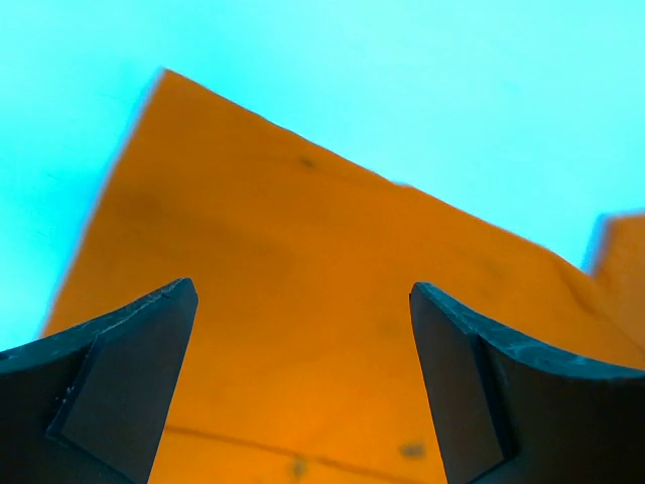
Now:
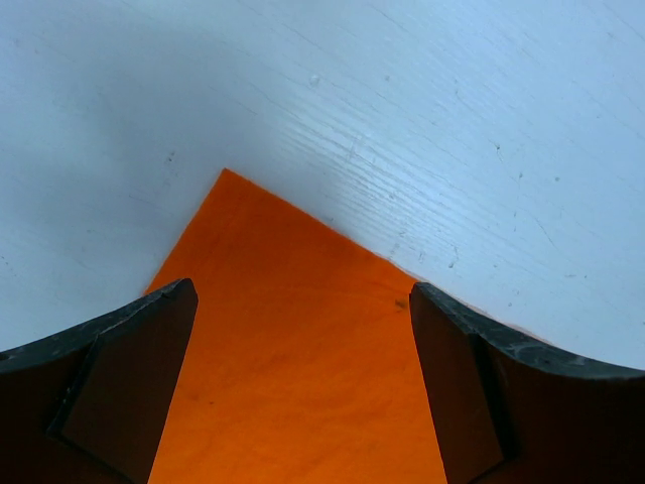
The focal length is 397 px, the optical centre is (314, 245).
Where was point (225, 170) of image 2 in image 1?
[165, 71]
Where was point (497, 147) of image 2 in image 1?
[355, 47]
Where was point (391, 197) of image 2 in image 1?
[287, 85]
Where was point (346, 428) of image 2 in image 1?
[284, 274]
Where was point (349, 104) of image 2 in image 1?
[247, 22]
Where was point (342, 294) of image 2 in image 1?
[263, 160]
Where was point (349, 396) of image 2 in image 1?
[282, 246]
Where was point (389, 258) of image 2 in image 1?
[294, 131]
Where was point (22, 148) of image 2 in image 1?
[19, 62]
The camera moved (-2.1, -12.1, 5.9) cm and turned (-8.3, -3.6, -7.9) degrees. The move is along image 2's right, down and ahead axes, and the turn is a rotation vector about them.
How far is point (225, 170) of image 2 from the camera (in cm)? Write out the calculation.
Same point in image 1: (165, 71)
Lens distortion: small
With the camera's turn undone = (165, 71) rotated by (8.3, 3.6, 7.9) degrees = (213, -17)
Shift in y = -17 - 170 = -187 px
Pixels from centre = -17 - 245 = -262 px
Depth = (focal length × move down - pixels from centre × move ahead) / shift = (397 × (-12.1) - (-262) × 5.9) / (-187) = (-4803.7 - (-1545.8)) / (-187) = -3257.9 / (-187) = 17.4 cm
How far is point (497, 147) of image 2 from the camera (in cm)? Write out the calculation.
Same point in image 1: (355, 47)
Lens distortion: small
With the camera's turn undone = (355, 47) rotated by (8.3, 3.6, 7.9) degrees = (419, -23)
Shift in y = -23 - 147 = -170 px
Pixels from centre = -23 - 245 = -268 px
Depth = (focal length × move down - pixels from centre × move ahead) / shift = (397 × (-12.1) - (-268) × 5.9) / (-170) = (-4803.7 - (-1581.2)) / (-170) = -3222.5 / (-170) = 19.0 cm
